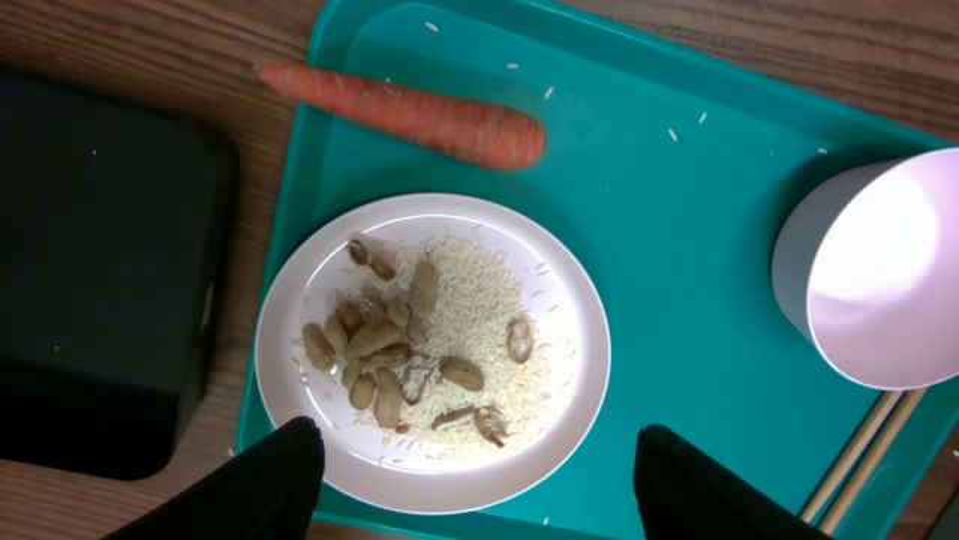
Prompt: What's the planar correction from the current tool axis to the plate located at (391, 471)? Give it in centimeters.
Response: To center the plate located at (391, 471) on the tool axis, the gripper moves 5.2 cm left and 16.2 cm down.

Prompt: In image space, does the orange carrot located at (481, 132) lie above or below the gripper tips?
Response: The orange carrot located at (481, 132) appears above the gripper tips in the image.

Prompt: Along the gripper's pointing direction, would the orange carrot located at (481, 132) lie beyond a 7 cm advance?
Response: yes

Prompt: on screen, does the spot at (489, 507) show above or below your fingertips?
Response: The spot at (489, 507) appears below the fingertips in the picture.

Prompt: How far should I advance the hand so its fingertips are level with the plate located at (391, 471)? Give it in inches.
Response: Estimated 5.4 in.

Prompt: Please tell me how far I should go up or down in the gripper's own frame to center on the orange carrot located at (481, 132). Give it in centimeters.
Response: The gripper's vertical error to the orange carrot located at (481, 132), expressed in its own frame, is 3.2 cm up.

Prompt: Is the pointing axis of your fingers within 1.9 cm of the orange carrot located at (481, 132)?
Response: no

